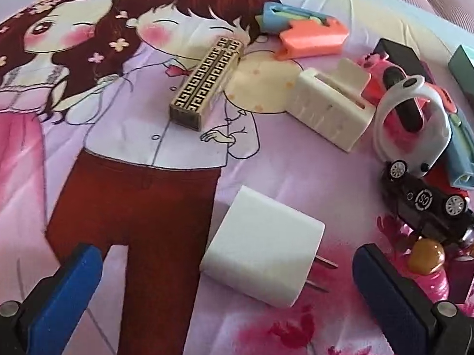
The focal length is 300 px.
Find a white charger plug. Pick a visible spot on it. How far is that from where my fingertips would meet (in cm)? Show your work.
Where the fingertips would meet: pixel (224, 239), depth ~ 13.1 cm
White charger plug: pixel (262, 257), depth ~ 11.3 cm
Forward = object depth - fingertip depth = 11.3 - 13.1 = -1.8 cm
Right of the fingertips ~ 1.5 cm
Down from the fingertips ~ 0.3 cm
Total distance = sqrt(forward**2 + right**2 + down**2) = sqrt((-1.8)**2 + 1.5**2 + 0.3**2) = 2.4 cm
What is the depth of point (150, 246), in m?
0.131
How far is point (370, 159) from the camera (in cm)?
17.2
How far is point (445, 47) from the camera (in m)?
0.272
